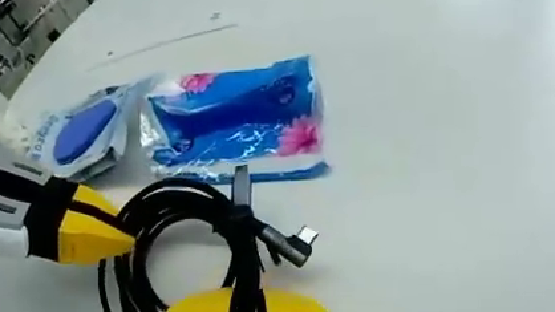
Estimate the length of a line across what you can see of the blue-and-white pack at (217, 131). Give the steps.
Actual span: about 13.3 cm
Endpoints: (142, 144), (322, 114)
Apparent span = sqrt((322 - 142)^2 + (144 - 114)^2) = 182 px
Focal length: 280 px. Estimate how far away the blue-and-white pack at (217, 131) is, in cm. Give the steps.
Distance from the camera = focal length * actual span / apparent span = 280 * 13.3 / 182 = 20.5 cm
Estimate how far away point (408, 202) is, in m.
0.14
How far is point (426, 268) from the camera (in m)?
0.12
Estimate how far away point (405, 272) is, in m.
0.12
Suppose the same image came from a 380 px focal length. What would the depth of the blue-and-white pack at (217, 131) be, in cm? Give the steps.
Distance from the camera = focal length * actual span / apparent span = 380 * 13.3 / 182 = 27.8 cm
